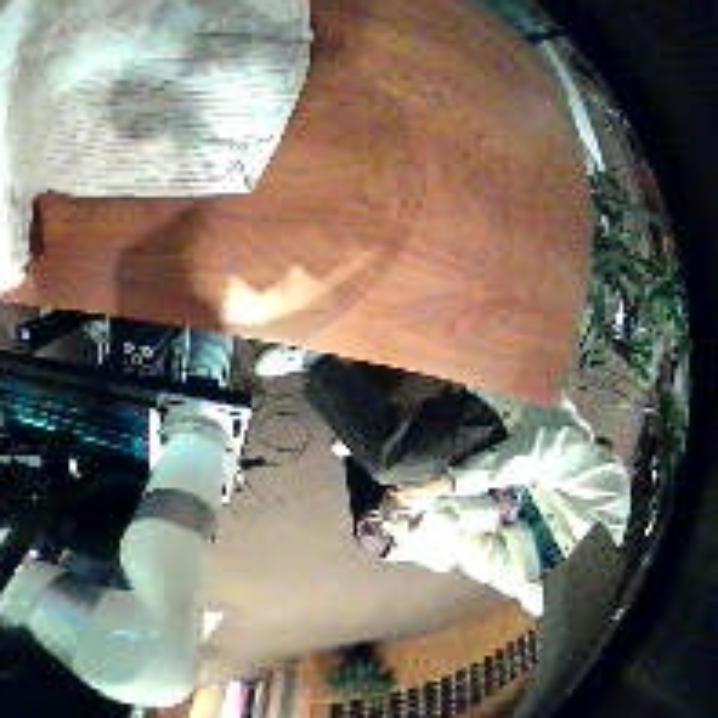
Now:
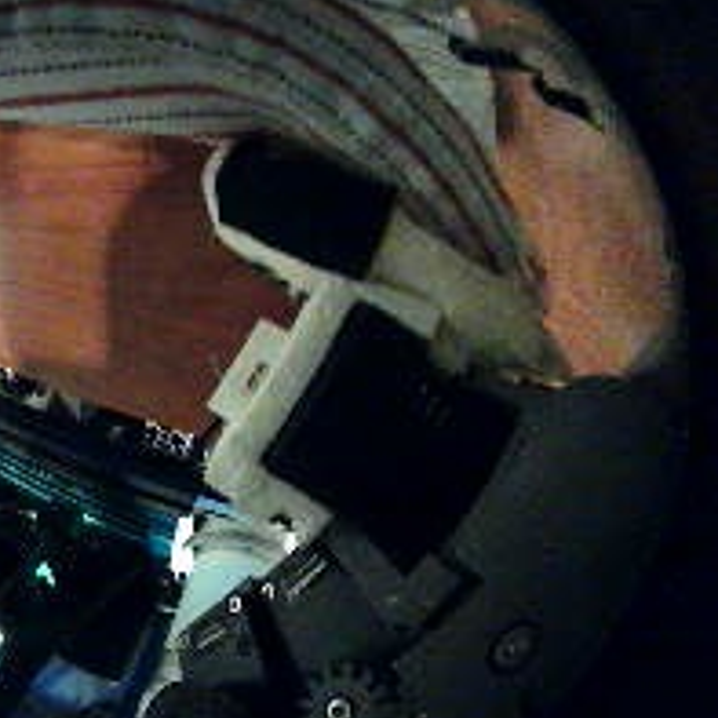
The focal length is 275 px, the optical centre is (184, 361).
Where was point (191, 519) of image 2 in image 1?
[158, 412]
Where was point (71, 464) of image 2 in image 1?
[70, 386]
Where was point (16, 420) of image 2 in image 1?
[29, 363]
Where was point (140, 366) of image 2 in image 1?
[113, 285]
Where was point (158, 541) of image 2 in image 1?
[137, 443]
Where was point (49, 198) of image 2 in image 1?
[64, 206]
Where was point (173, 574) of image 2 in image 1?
[151, 477]
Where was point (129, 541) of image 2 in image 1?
[116, 452]
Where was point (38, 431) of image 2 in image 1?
[47, 368]
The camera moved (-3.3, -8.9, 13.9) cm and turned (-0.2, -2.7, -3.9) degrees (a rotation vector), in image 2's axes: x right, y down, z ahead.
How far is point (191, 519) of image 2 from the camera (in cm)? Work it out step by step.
Match in image 1: (158, 412)
Lens distortion: too large to triangulate
Depth by eye ≈ 25.1 cm
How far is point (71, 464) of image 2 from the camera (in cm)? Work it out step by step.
Match in image 1: (70, 386)
Lens distortion: too large to triangulate
Depth by eye ≈ 29.7 cm
